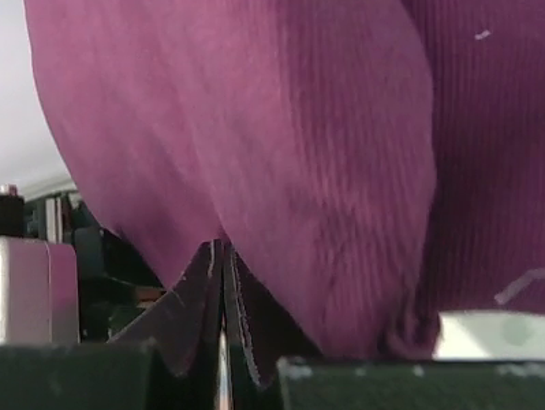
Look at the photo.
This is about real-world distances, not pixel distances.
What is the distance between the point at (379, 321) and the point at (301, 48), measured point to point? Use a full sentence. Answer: A string stretched from the point at (379, 321) to the point at (301, 48) would measure 46 millimetres.
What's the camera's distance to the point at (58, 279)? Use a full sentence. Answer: The z-distance from the camera to the point at (58, 279) is 155 millimetres.
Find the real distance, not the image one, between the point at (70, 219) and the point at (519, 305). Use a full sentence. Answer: The vector from the point at (70, 219) to the point at (519, 305) has a length of 178 millimetres.
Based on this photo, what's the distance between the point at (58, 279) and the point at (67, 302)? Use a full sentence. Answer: The actual distance between the point at (58, 279) and the point at (67, 302) is close to 8 millimetres.
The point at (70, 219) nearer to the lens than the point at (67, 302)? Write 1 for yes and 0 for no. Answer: 0
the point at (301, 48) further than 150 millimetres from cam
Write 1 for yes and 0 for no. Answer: 0
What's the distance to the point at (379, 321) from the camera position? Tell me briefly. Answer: The scene depth at the point at (379, 321) is 89 millimetres.
